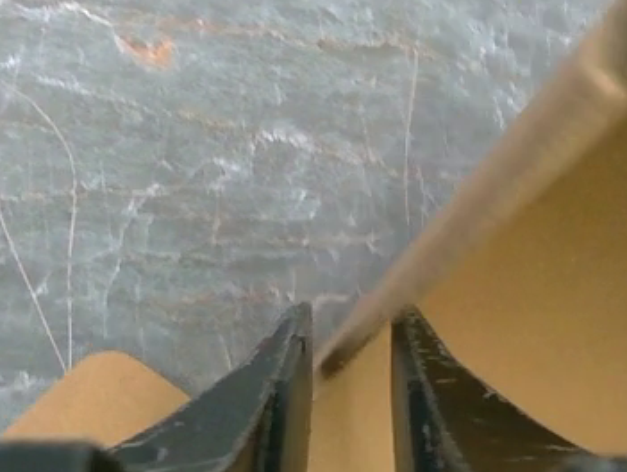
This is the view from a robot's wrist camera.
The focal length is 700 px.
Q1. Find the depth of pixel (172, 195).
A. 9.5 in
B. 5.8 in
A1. A

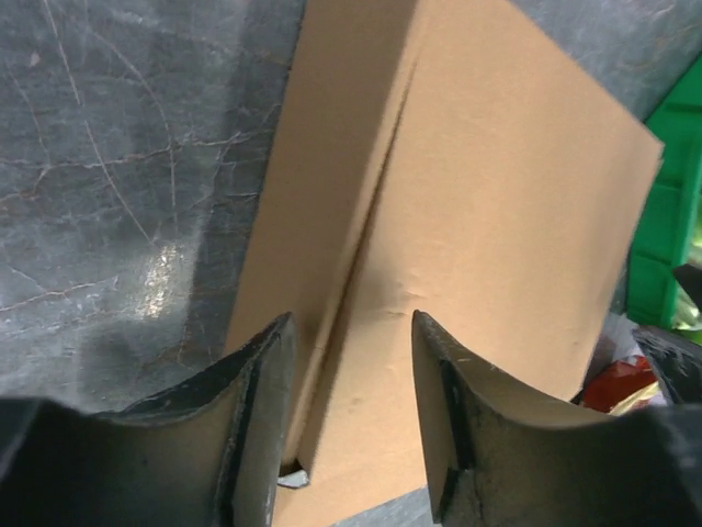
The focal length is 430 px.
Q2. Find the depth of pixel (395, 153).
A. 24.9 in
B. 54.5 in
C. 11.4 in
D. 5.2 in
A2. D

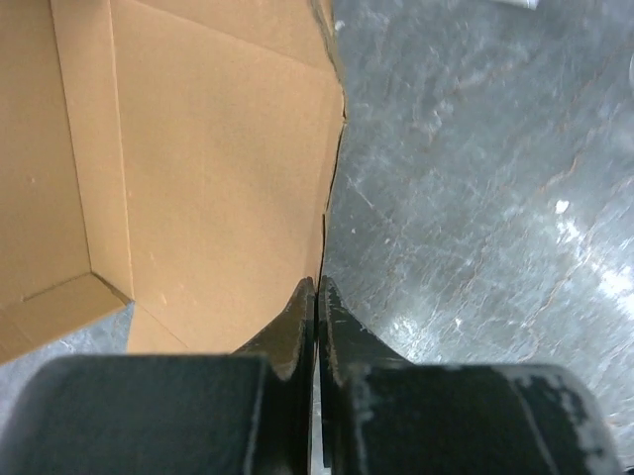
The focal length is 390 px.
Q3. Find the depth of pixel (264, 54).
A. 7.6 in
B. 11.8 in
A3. A

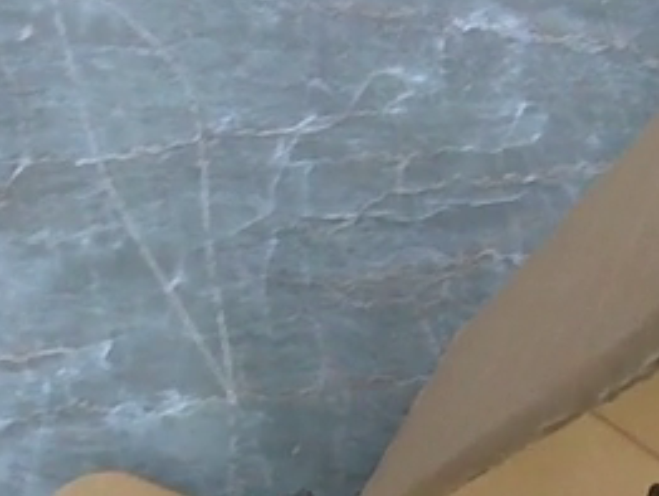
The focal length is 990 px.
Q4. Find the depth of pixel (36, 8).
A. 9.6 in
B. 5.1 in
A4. A

